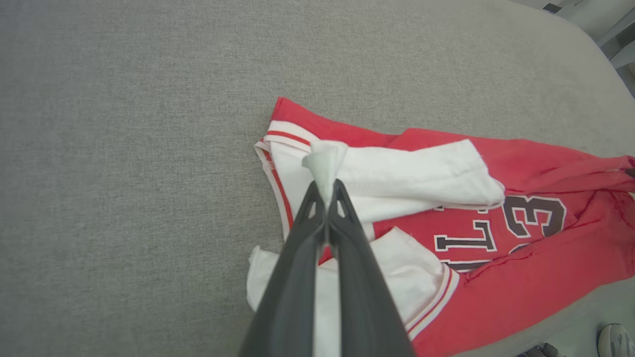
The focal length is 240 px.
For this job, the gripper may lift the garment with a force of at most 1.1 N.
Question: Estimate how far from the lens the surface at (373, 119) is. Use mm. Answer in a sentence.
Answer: Its depth is about 213 millimeters.

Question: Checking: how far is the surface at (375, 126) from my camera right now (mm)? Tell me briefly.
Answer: 211 millimeters.

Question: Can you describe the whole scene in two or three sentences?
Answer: A red and white garment with dark, white-outlined lettering lies crumpled on a plain grey surface. The dark jaws of a gripper reach in from the bottom of the view and meet at a piece of the white fabric. Parts of the room can be seen at the right-hand corners.

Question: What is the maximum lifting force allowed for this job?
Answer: 1.1 N

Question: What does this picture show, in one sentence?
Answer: It shows a gripper at a red and white piece of clothing spread out on a grey surface.

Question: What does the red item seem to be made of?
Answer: Soft fabric

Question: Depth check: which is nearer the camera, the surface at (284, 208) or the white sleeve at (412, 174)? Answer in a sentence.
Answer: That would be the white sleeve at (412, 174).

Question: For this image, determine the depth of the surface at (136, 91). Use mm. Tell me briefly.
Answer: Somewhere near 170 millimeters.

